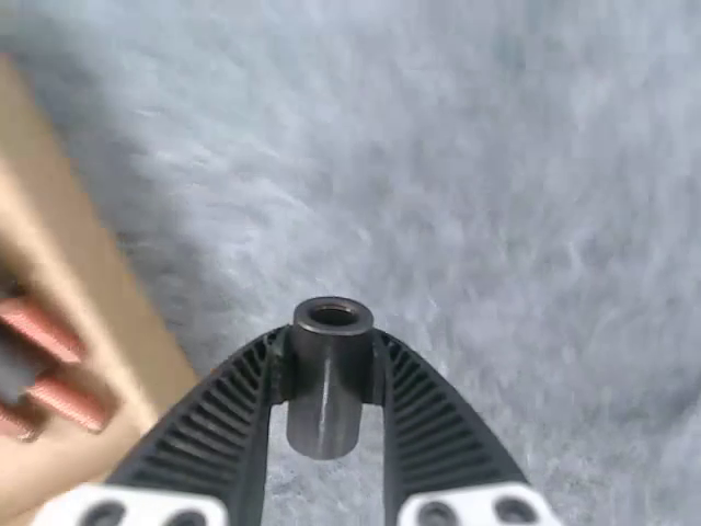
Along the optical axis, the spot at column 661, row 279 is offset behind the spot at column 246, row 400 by 2.4 inches.
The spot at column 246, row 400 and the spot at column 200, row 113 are 4.3 inches apart.
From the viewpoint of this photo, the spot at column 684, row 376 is 6.5 inches away.
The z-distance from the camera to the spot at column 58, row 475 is 7.7 inches.
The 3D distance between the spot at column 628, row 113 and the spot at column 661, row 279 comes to 2.2 inches.
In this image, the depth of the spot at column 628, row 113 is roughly 6.3 inches.
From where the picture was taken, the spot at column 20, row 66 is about 7.0 inches away.
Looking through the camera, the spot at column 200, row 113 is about 6.8 inches away.
